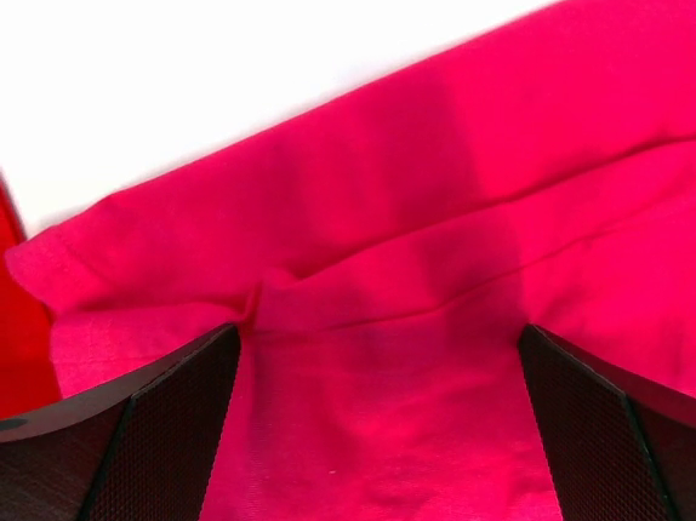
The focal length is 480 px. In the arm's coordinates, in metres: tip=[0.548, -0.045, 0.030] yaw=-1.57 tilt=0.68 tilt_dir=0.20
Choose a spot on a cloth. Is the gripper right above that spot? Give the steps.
Cloth: pixel (564, 173)
Spot straight below the gripper: (378, 338)
Gap right in the picture ≈ 0.052 m
Gap up in the picture ≈ 0.050 m
Picture right, in the arm's axes = (cos(yaw), sin(yaw)) = (cos(-1.57), sin(-1.57)) = (0.001, -1.000)
Picture up, in the arm's axes = (-sin(yaw), cos(yaw)) = (1.000, 0.001)
Move = gap right × picture right + gap up × picture up = 0.052 × (0.001, -1.000) + 0.050 × (1.000, 0.001) = (0.050, -0.052) m
Goal = tip + move = (0.548, -0.045) + (0.050, -0.052) = (0.598, -0.097) m
Distance to move = √(0.050² + (-0.052)²) = 0.072 m
Lined up (within 0.02 m)? 0.072 ≥ 0.02, so no
